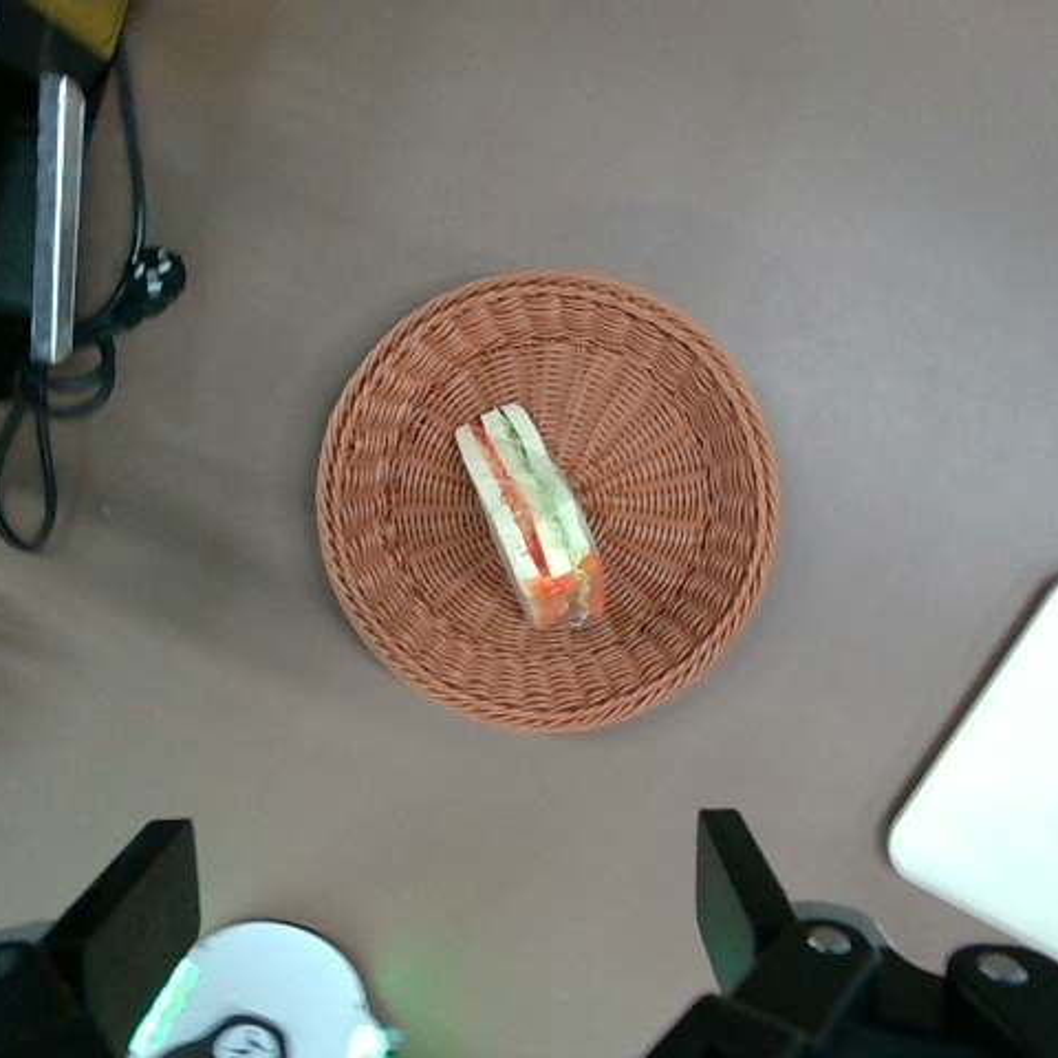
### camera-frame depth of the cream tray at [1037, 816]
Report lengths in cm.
I'd estimate 63.7 cm.

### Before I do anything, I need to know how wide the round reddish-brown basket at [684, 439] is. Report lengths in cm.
About 29.3 cm across.

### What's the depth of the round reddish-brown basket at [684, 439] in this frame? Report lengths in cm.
Maybe 57.4 cm.

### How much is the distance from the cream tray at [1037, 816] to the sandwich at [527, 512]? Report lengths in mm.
Roughly 461 mm in a straight line.

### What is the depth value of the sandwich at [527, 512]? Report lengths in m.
0.496 m.

